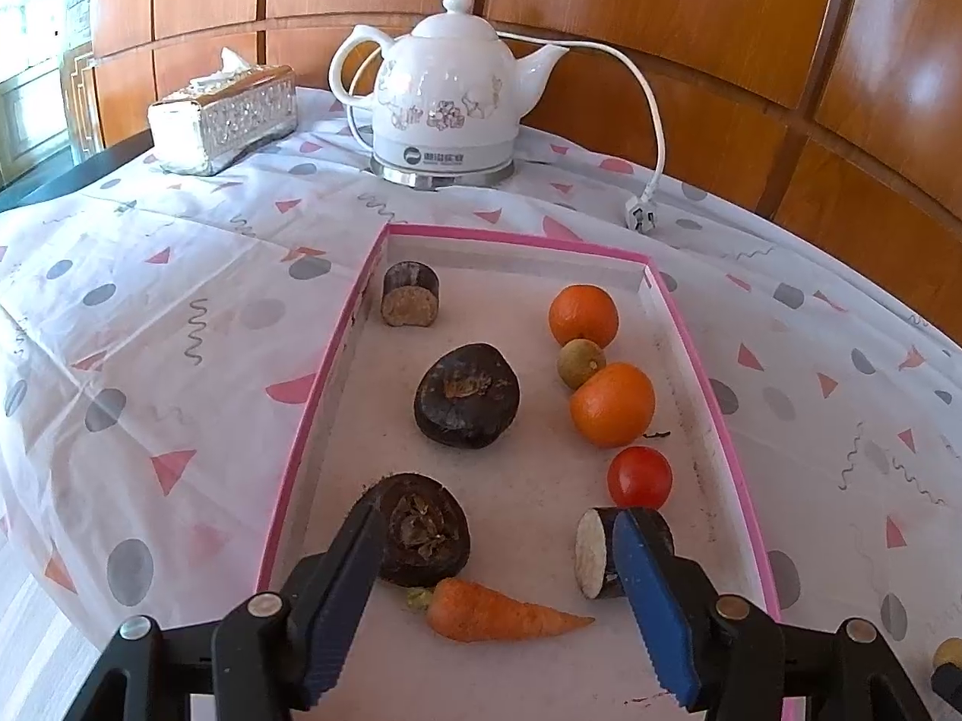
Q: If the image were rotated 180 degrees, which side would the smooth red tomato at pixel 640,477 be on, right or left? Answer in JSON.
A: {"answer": "left"}
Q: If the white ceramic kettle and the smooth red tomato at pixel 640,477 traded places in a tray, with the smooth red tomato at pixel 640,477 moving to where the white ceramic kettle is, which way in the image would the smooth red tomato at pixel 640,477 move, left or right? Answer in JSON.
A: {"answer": "left"}
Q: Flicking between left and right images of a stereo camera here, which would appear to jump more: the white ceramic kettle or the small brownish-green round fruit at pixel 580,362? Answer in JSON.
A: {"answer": "the small brownish-green round fruit"}
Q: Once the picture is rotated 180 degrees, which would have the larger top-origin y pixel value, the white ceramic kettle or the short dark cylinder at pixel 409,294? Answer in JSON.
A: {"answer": "the white ceramic kettle"}
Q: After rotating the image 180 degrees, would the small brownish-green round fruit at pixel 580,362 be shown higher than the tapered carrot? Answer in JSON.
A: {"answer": "no"}
